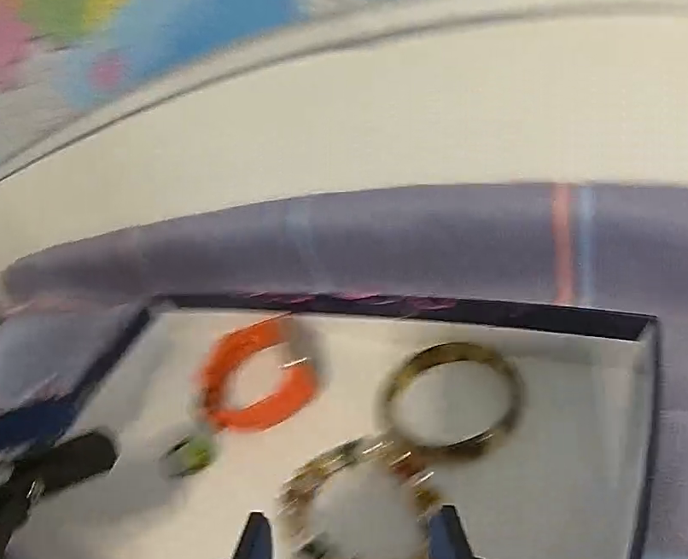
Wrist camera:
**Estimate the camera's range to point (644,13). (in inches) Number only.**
7.6

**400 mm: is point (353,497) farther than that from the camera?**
no

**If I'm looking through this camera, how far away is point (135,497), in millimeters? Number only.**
231

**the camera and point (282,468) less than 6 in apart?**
no

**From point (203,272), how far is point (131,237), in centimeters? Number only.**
8.8

